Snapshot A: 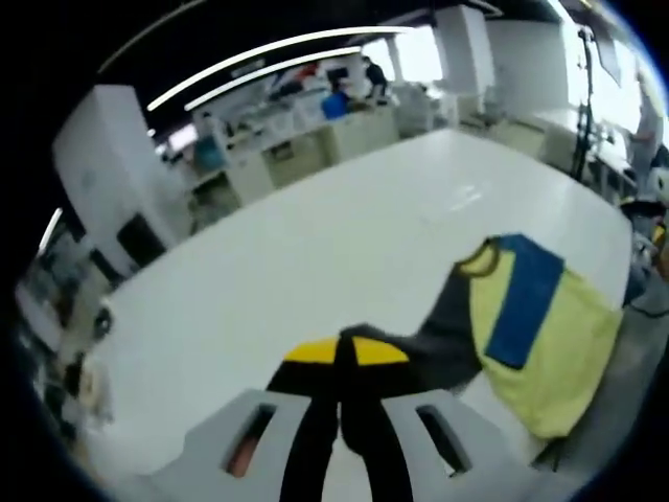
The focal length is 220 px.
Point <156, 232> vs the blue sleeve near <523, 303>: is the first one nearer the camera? No
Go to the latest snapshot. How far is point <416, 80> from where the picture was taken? 394 cm
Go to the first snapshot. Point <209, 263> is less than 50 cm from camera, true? No
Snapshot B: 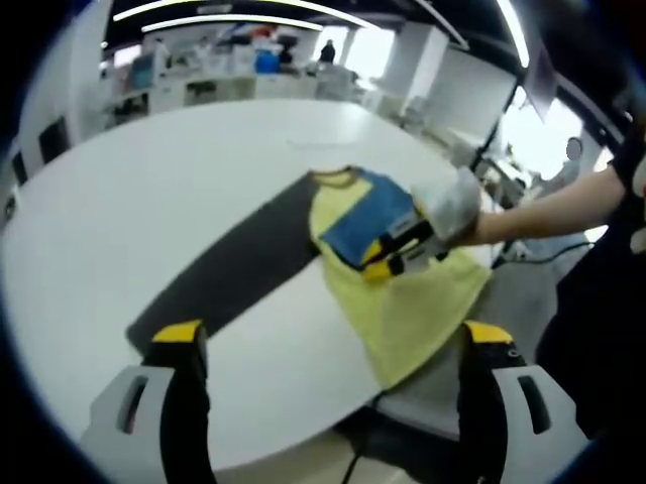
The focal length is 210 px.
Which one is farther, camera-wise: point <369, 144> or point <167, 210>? Point <369, 144>
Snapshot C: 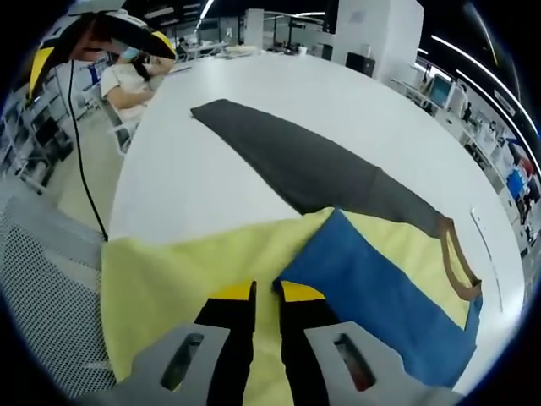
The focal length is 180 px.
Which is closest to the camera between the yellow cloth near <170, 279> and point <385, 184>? The yellow cloth near <170, 279>
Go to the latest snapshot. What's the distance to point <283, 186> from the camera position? 19 cm
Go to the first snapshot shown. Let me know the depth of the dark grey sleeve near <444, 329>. 34 cm
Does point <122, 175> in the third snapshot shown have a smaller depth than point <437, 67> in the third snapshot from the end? Yes
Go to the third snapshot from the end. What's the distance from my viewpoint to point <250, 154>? 195 cm
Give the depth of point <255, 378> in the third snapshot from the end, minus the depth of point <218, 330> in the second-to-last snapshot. 14 cm
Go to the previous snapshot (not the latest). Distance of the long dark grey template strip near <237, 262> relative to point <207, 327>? 11 cm
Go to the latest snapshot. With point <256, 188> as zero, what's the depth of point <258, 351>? -9 cm
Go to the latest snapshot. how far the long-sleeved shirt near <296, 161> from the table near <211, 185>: 10 cm
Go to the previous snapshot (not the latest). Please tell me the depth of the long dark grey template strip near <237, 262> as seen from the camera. 29 cm
